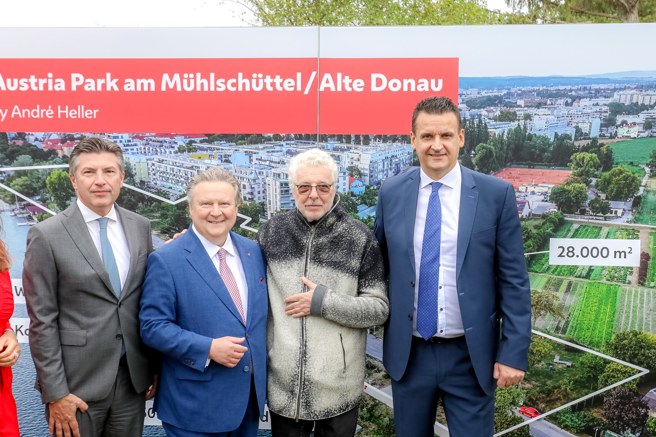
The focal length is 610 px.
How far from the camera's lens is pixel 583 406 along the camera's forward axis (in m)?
3.39

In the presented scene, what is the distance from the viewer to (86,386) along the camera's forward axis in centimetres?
244

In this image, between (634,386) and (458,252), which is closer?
(458,252)

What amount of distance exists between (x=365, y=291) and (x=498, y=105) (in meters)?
1.43

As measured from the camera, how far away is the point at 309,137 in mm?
3412

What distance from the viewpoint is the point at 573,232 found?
3384mm

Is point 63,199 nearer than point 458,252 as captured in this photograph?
No

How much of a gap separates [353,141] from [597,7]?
46.1 feet

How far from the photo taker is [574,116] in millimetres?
3368

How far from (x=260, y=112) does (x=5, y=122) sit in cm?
146

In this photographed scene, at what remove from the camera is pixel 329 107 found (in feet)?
11.1

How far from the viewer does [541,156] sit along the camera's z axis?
3388 mm

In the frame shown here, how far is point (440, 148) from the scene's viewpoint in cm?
254

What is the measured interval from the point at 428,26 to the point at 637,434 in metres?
2.50

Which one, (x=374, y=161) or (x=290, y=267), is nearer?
(x=290, y=267)

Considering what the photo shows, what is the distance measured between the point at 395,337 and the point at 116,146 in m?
1.43

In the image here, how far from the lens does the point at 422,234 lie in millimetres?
2607

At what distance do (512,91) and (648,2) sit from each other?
46.3 ft

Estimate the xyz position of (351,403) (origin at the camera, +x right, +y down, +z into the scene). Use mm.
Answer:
(99, 787, 2573)

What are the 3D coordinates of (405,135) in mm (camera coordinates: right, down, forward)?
(430, -462, 3399)

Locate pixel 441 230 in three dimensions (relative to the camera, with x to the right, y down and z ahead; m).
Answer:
(0.48, 0.05, 2.58)
